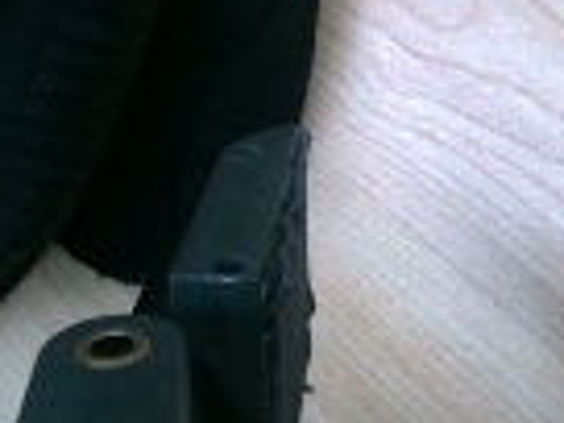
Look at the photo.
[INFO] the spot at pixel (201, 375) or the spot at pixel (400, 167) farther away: the spot at pixel (400, 167)
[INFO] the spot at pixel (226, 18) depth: 0.144 meters
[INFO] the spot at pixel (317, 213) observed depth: 0.145 meters
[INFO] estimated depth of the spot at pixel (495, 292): 0.134 meters
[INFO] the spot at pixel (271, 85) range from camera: 0.145 meters
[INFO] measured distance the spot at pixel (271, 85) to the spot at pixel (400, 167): 0.025 meters
